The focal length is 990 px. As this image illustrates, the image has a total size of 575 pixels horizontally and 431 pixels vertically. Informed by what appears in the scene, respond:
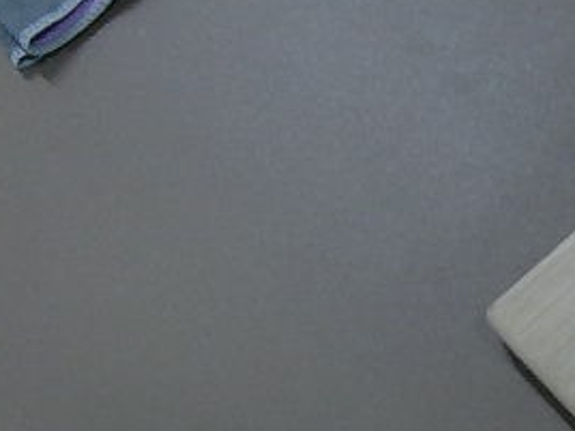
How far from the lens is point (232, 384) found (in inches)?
13.29

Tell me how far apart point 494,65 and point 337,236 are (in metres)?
0.081

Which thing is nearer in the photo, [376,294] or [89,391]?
[376,294]

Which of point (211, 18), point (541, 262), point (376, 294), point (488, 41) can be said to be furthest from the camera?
point (211, 18)

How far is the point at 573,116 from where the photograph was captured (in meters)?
0.324

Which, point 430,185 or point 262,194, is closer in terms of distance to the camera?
point 430,185

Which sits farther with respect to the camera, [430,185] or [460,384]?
[430,185]

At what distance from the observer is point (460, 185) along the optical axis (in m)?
0.332

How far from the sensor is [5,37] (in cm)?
45.0

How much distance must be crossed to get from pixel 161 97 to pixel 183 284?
83mm

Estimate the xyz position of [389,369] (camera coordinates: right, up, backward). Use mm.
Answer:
(33, -50, -315)

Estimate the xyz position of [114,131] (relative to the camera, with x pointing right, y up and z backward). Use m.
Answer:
(-0.068, 0.033, -0.409)

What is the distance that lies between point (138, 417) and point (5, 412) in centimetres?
5.8

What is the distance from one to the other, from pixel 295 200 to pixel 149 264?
2.40 inches

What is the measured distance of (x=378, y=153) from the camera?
1.152 ft

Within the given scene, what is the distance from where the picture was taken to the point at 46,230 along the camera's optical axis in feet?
1.320

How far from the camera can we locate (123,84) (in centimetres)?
41.7

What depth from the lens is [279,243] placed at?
353 millimetres

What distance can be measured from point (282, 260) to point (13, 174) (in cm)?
13.5

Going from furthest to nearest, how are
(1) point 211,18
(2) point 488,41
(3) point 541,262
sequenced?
(1) point 211,18, (2) point 488,41, (3) point 541,262

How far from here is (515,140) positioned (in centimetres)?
33.0

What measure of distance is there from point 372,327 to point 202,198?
90 mm

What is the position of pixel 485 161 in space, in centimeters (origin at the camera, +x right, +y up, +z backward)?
(6.7, 1.8, -33.1)
